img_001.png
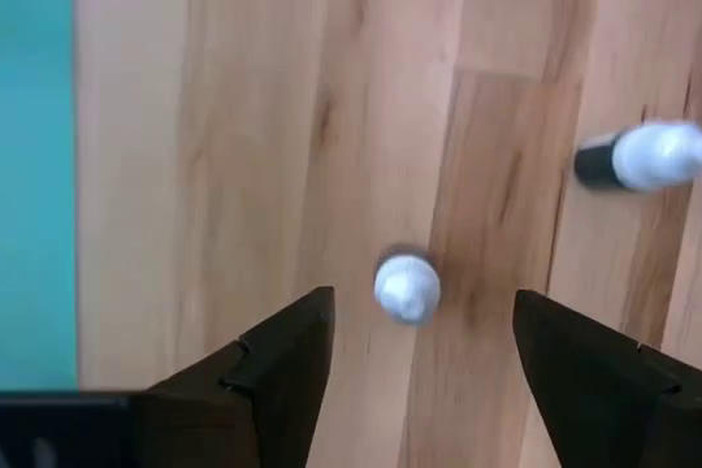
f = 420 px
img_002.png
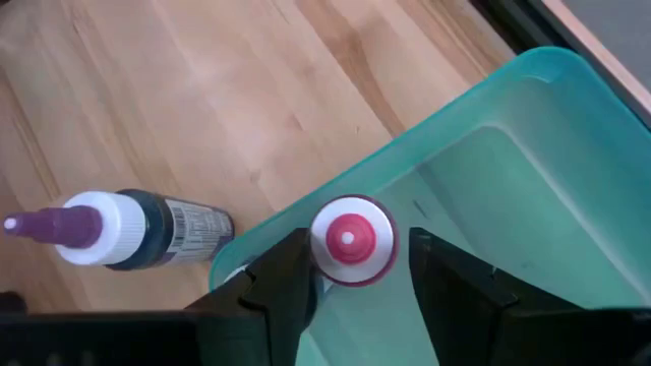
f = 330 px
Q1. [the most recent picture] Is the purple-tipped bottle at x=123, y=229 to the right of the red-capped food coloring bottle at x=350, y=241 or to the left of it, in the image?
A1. left

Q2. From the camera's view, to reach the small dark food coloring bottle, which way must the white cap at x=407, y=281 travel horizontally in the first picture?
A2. right

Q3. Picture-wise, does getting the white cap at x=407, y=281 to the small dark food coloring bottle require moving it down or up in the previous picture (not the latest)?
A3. up

